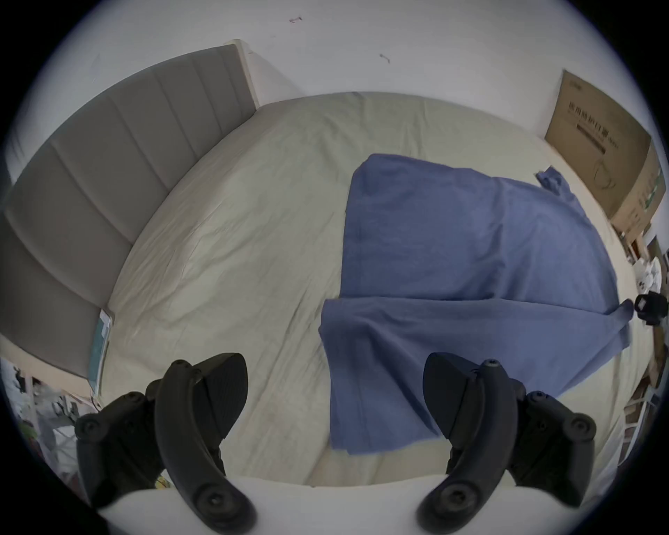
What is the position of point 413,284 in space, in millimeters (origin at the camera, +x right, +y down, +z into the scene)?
(80, 16, 191)

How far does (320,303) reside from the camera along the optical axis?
19.0 centimetres

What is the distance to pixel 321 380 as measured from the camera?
0.154 m

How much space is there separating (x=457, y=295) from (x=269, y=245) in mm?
219

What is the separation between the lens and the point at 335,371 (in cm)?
15.5

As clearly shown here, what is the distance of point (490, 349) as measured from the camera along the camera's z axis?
140mm

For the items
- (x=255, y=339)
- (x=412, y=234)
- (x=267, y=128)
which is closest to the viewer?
(x=255, y=339)

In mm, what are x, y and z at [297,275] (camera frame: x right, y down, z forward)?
(-39, 8, 208)

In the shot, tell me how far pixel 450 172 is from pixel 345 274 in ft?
0.866

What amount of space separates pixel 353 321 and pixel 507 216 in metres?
0.288

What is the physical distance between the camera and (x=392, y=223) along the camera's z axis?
0.230 m

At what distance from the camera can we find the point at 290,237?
0.769 feet

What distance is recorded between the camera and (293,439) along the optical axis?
4.97 inches

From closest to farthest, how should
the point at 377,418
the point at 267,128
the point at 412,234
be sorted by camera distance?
1. the point at 377,418
2. the point at 412,234
3. the point at 267,128

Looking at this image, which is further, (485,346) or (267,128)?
(267,128)

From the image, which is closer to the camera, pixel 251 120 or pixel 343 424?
pixel 343 424

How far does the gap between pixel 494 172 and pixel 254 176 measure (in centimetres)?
46.9

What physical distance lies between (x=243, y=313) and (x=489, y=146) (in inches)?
24.61

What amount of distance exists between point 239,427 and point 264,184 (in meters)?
0.335

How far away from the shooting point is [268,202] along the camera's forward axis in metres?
0.273

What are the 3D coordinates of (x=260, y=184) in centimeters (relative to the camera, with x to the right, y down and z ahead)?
(-12.6, -14.3, 30.2)

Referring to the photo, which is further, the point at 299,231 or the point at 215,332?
the point at 299,231

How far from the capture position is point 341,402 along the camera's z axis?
14.1cm
